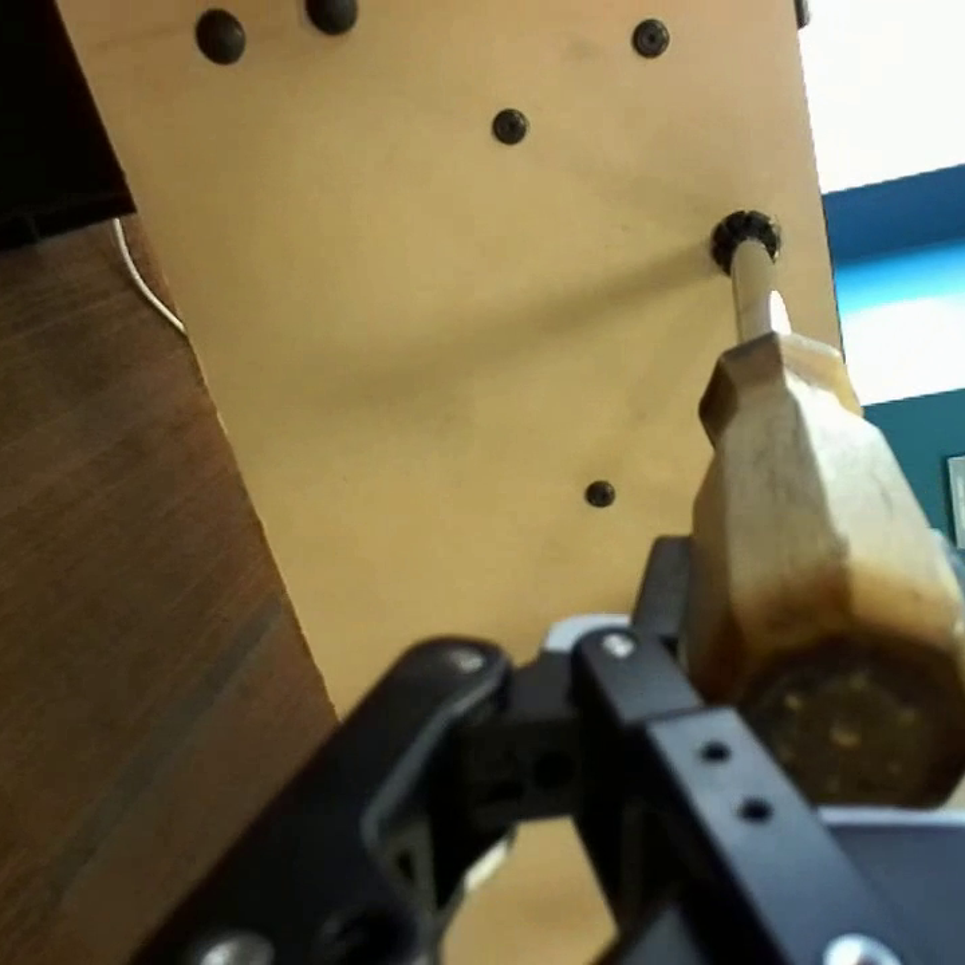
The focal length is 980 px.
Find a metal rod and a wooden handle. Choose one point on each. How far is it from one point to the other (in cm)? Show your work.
Metal rod: pixel (767, 310), depth ≈ 28.9 cm
Wooden handle: pixel (832, 638), depth ≈ 11.0 cm
Gap across the image ≈ 7.2 cm
Depth gap = 28.9 − 11.0 = 17.9 cm
Total distance = √(gap across the image² + depth gap²) = √(7.2² + 17.9²) = 19.3 cm
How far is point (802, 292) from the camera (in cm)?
42.7
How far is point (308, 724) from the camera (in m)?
1.765
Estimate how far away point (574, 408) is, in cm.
46.1
